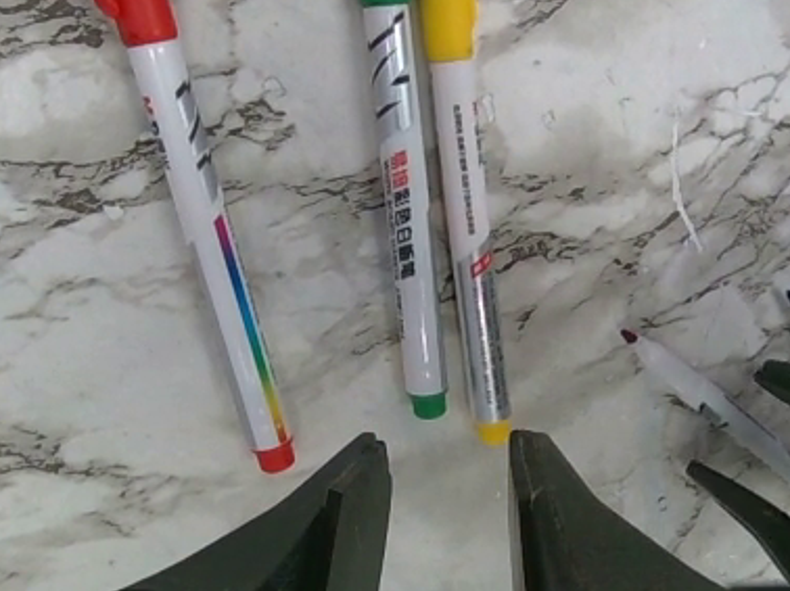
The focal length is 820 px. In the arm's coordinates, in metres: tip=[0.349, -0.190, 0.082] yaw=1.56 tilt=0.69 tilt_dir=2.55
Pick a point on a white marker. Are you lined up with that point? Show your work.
White marker: pixel (690, 383)
Where the gripper would land if lowered straight down: (347, 349)
Offset right in the picture ≈ 0.102 m
Offset up in the picture ≈ -0.023 m
Picture right, in the arm's axes = (cos(yaw), sin(yaw)) = (cos(1.56), sin(1.56)) = (0.011, 1.000)
Picture up, in the arm's axes = (-sin(yaw), cos(yaw)) = (-1.000, 0.011)
Move = offset right × picture right + offset up × picture up = 0.102 × (0.011, 1.000) + (-0.023) × (-1.000, 0.011) = (0.024, 0.102) m
Goal = tip + move = (0.349, -0.190) + (0.024, 0.102) = (0.373, -0.088) m
Length of the move = √(0.024² + 0.102²) = 0.105 m
Lined up (within 0.02 m)? 0.105 ≥ 0.02, so no
